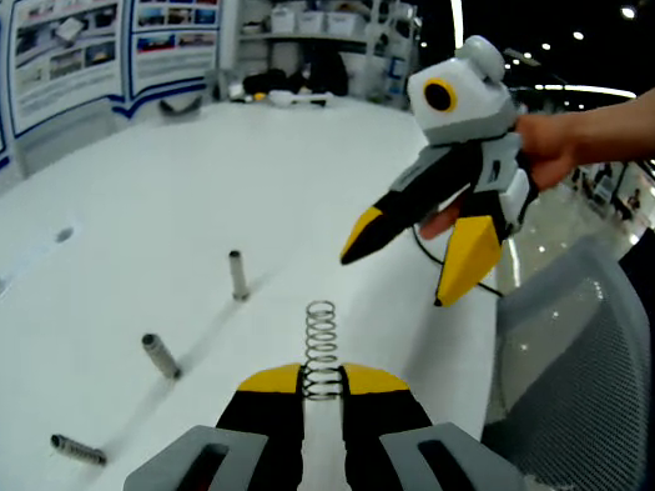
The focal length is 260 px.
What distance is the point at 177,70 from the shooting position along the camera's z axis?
1659mm

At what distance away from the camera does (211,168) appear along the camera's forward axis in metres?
0.479

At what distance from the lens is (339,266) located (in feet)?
1.017

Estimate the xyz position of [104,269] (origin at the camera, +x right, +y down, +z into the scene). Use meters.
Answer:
(-0.278, 0.031, 0.244)

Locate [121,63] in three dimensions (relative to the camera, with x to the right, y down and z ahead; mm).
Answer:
(-1515, -1360, 1157)

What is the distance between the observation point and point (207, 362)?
0.195m

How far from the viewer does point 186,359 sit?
192 millimetres

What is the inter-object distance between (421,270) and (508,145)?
20.8cm

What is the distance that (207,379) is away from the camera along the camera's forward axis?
0.601 feet

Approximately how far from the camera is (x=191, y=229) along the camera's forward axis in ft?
1.075

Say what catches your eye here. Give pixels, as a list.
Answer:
- spring [321, 345]

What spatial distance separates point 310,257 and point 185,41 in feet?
8.088

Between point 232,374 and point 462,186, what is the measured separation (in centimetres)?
24.1

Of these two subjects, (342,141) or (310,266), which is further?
(342,141)

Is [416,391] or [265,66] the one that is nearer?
[416,391]

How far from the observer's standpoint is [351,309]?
0.264 meters

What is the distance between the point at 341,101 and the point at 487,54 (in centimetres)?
138.7
